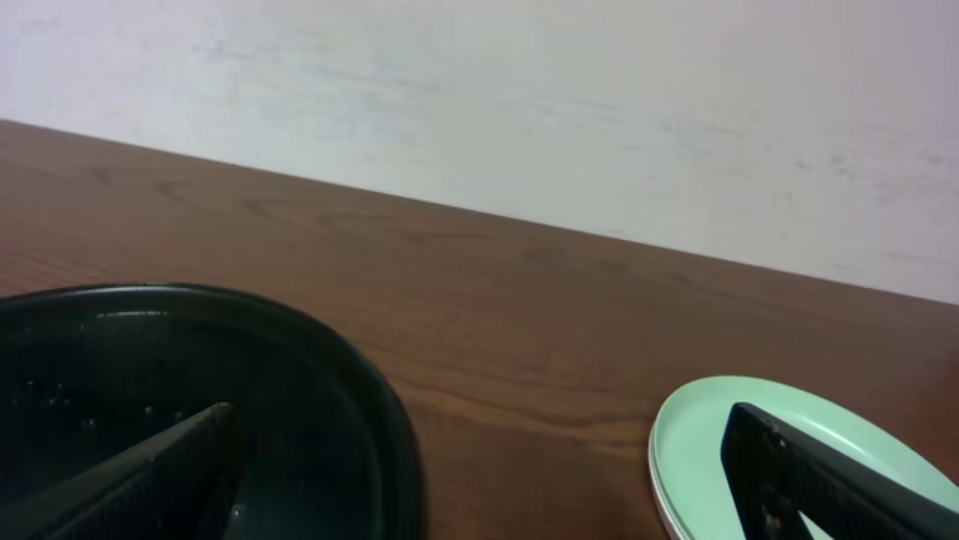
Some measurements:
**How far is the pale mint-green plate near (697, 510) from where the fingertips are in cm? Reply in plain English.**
24.9 centimeters in a straight line.

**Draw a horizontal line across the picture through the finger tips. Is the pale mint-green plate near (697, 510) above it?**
No.

